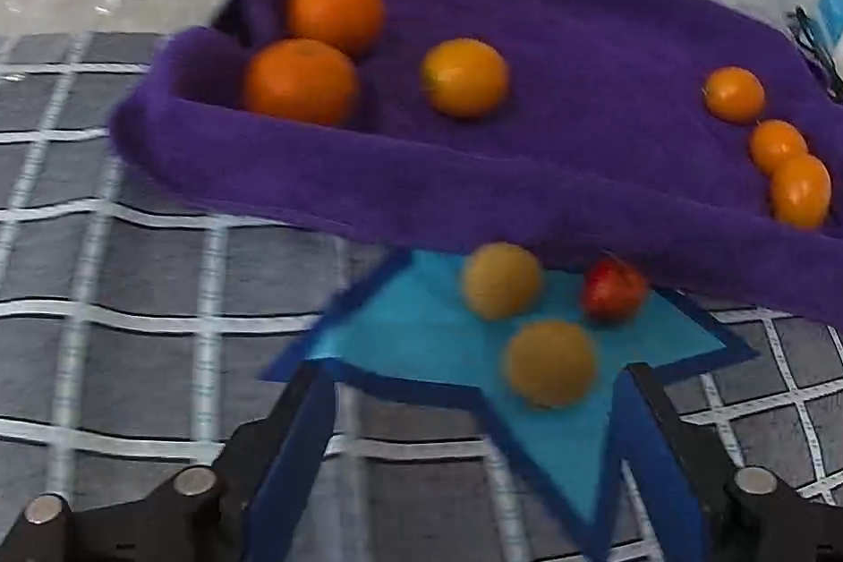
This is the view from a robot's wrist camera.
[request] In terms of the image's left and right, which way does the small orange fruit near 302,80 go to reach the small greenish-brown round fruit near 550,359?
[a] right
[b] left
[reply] [a]
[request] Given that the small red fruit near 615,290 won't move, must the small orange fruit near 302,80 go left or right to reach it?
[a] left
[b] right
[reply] [b]
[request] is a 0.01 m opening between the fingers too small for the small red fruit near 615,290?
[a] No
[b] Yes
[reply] [b]
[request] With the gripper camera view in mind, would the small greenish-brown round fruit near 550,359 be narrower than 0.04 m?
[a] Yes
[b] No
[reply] [a]
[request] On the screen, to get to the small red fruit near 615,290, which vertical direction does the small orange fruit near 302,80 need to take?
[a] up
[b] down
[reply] [b]
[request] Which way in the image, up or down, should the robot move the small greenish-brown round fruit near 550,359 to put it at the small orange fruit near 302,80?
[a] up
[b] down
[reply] [a]
